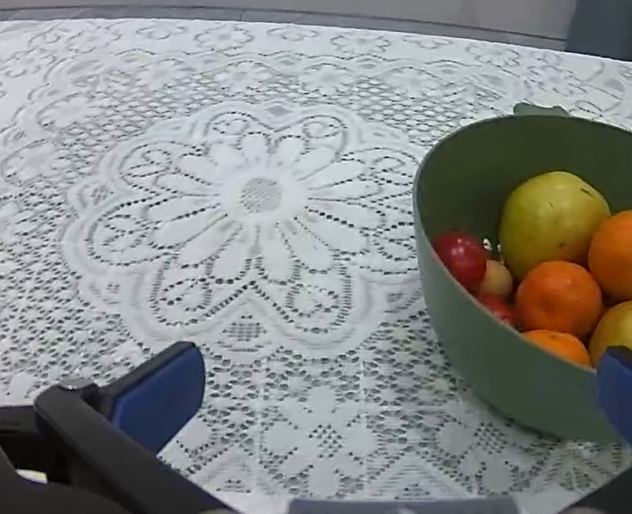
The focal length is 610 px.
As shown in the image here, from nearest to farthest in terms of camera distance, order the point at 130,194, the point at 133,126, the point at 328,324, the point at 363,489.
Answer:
the point at 363,489, the point at 328,324, the point at 130,194, the point at 133,126

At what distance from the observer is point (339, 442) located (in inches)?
10.63

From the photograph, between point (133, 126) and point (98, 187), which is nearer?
point (98, 187)

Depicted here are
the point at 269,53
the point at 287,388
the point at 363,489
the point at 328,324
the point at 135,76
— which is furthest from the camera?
the point at 269,53

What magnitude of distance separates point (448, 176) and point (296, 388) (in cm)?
13.3

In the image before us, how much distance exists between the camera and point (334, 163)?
1.414 feet

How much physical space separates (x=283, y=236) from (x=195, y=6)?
1.587m

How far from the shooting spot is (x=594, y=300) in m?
0.277

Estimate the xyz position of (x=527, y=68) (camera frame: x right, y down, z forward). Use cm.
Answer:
(21.4, -19.3, 57.9)

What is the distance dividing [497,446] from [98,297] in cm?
22.3

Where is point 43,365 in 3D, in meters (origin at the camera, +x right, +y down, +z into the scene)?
(-0.142, 0.057, 0.291)

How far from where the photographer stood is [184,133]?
0.453 meters

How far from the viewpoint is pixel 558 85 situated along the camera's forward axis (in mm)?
552

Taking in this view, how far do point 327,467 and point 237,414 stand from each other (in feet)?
0.162

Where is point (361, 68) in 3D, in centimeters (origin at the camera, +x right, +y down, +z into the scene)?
(4.0, -17.6, 55.0)

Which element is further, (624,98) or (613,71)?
(613,71)

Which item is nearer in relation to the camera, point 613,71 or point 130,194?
point 130,194

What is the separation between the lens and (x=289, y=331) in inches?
12.45

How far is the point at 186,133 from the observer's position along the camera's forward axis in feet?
1.487

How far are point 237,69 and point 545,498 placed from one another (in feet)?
1.447

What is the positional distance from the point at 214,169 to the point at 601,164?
0.256 meters

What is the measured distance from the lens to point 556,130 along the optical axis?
0.334 m

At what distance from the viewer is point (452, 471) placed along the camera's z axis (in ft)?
0.849
